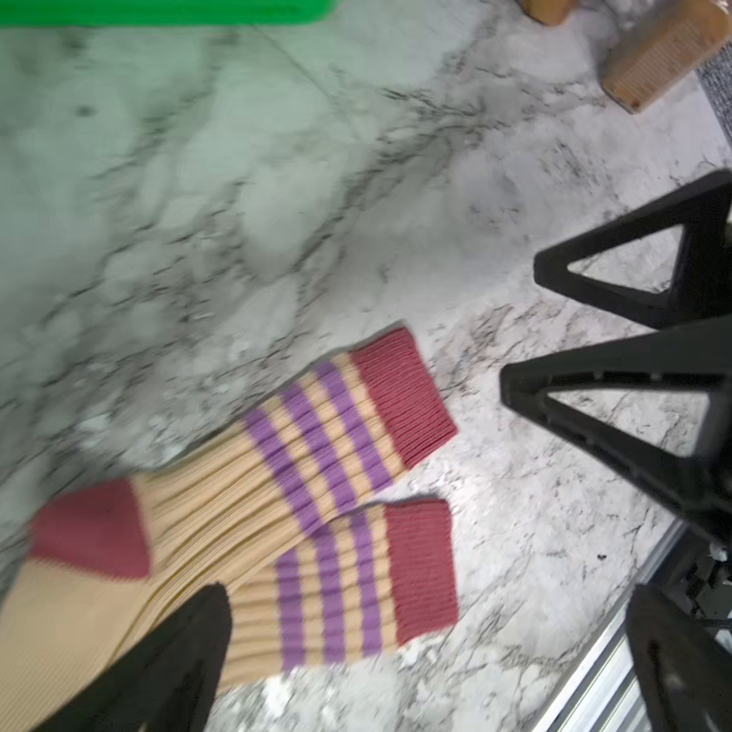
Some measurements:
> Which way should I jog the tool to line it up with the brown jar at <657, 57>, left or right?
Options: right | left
right
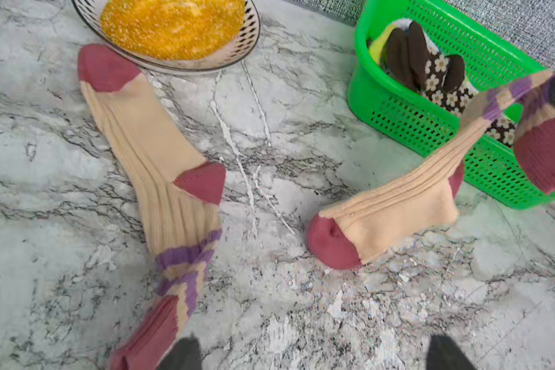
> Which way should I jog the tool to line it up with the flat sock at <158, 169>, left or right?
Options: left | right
left
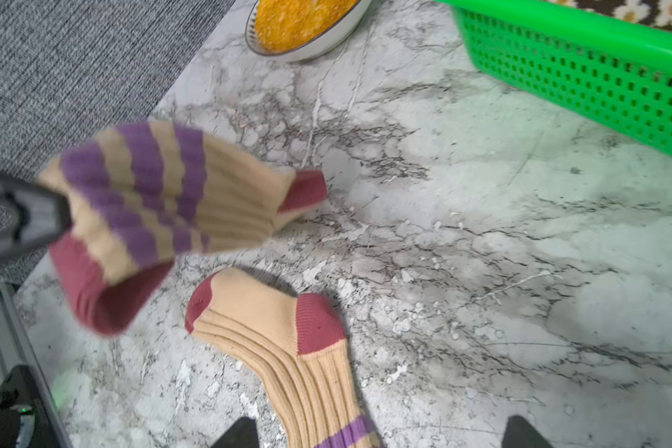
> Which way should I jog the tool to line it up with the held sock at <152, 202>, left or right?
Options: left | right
left
